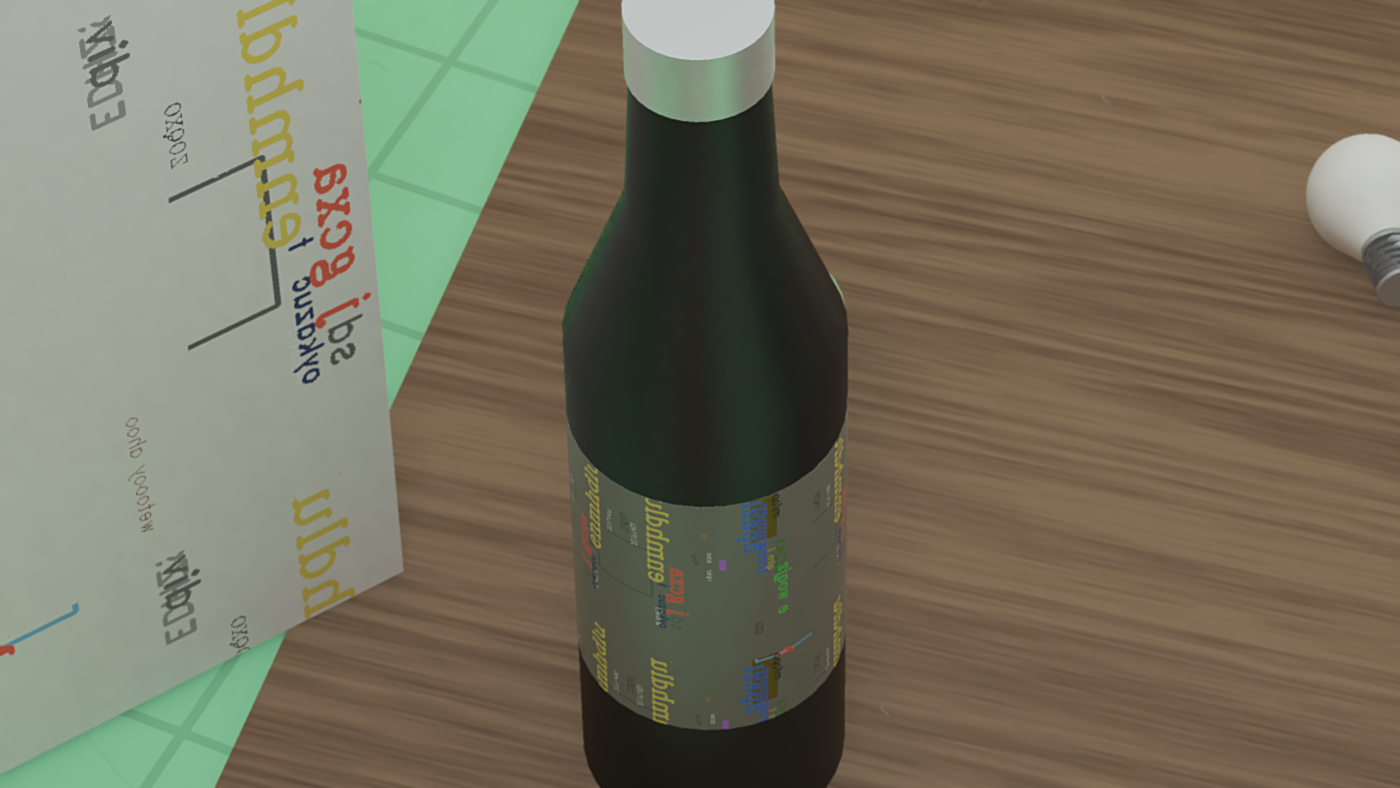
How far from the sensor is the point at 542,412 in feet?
4.143

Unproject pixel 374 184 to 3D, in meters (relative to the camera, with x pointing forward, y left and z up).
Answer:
(1.318, 0.082, 0.053)

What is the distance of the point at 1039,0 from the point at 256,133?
1.040ft

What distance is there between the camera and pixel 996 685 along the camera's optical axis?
120.5cm

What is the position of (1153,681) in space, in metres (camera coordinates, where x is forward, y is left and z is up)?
(1.205, -0.105, -0.066)

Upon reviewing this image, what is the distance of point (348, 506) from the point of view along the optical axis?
1201mm

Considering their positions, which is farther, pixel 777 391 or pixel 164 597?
pixel 164 597

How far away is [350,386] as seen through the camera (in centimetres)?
117.3

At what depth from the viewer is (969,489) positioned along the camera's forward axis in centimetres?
124.4

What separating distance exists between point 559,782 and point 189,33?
0.701 ft

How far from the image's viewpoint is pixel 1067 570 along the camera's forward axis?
122.7 cm

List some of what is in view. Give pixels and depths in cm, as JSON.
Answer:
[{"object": "bottle", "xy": [707, 432], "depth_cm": 107.3}]

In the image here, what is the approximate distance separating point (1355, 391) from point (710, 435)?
0.246 metres

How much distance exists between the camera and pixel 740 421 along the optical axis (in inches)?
42.25

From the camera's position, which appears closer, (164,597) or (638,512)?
(638,512)

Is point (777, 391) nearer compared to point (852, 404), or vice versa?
point (777, 391)

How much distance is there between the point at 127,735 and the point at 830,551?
0.600ft

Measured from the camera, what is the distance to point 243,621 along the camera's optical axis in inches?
47.49
